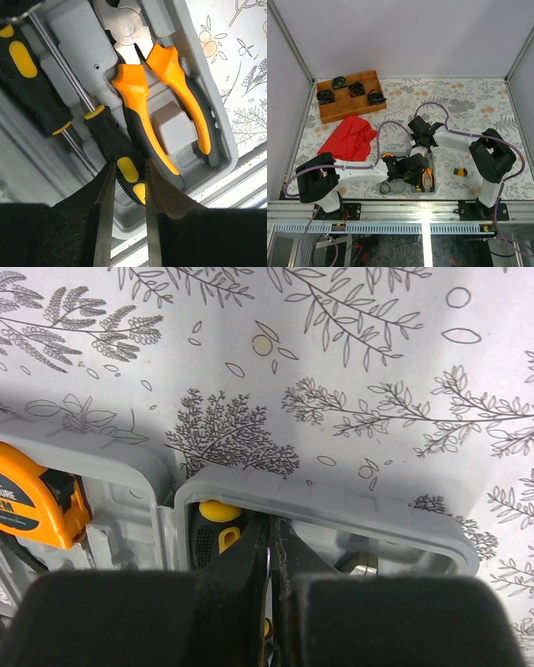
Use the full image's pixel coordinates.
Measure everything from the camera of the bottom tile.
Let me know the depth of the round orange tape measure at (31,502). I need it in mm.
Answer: The camera is 152 mm from the round orange tape measure at (31,502).
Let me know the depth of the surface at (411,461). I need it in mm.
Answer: The camera is 128 mm from the surface at (411,461).
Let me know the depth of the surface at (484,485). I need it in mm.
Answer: The camera is 126 mm from the surface at (484,485).
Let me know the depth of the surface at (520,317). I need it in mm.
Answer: The camera is 95 mm from the surface at (520,317).
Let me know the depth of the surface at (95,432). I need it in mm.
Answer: The camera is 158 mm from the surface at (95,432).
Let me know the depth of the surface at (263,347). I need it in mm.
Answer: The camera is 117 mm from the surface at (263,347).
